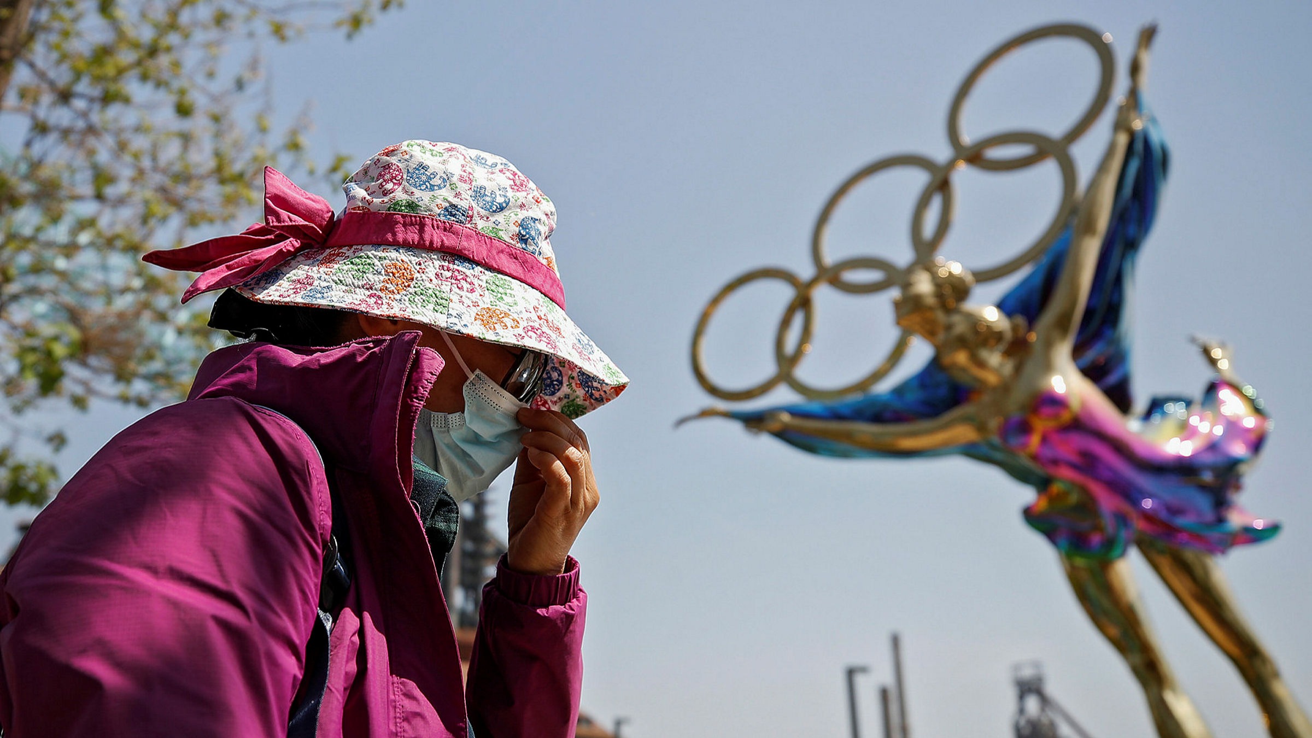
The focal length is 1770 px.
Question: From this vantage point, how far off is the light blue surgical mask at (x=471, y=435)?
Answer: 1.57 m or so.

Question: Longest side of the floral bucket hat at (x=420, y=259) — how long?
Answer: I'd guess 0.42 m.

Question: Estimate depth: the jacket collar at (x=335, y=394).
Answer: I'd say 1.32 m.

